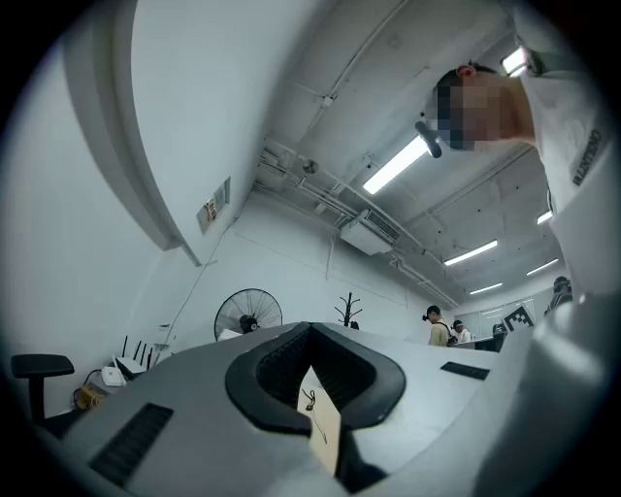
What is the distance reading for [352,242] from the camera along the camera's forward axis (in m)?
2.77

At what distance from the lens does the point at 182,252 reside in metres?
1.13

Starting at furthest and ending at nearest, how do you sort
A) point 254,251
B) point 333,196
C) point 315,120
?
point 333,196, point 254,251, point 315,120

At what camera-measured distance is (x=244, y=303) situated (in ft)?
4.70

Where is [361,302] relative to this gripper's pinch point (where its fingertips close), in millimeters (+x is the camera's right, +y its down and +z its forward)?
(941, 995, 2468)

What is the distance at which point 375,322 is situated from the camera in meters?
2.53

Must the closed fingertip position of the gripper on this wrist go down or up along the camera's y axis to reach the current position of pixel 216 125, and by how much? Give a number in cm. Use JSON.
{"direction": "up", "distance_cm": 83.6}

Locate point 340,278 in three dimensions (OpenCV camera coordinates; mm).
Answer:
(525, 567, 2576)

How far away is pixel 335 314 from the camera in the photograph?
2.26 m

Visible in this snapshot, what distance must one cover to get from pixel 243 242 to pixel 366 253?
2.35 m

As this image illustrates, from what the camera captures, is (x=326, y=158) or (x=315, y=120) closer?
(x=315, y=120)

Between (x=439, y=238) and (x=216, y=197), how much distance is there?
413.7 cm

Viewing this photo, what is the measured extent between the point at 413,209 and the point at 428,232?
0.81 m

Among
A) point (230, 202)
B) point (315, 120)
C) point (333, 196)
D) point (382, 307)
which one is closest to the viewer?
point (315, 120)

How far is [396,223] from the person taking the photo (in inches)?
87.95

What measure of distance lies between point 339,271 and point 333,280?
21.9 cm

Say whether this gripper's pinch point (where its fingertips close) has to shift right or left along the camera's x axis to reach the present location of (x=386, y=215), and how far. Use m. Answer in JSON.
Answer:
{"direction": "right", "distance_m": 1.203}

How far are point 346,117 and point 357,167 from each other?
0.68 meters

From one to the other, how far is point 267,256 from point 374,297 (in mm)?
2212

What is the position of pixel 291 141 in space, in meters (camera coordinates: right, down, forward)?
(-0.260, -1.423, 1.719)

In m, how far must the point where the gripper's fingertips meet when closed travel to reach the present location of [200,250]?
1.75

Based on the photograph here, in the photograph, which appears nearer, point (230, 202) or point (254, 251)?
point (230, 202)

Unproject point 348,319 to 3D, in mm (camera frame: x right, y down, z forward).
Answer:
(487, 942, 1739)

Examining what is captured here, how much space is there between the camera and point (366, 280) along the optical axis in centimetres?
283.8

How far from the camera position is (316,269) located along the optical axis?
2441 mm

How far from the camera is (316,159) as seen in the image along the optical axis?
1.96 metres

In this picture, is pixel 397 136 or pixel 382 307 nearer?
pixel 397 136
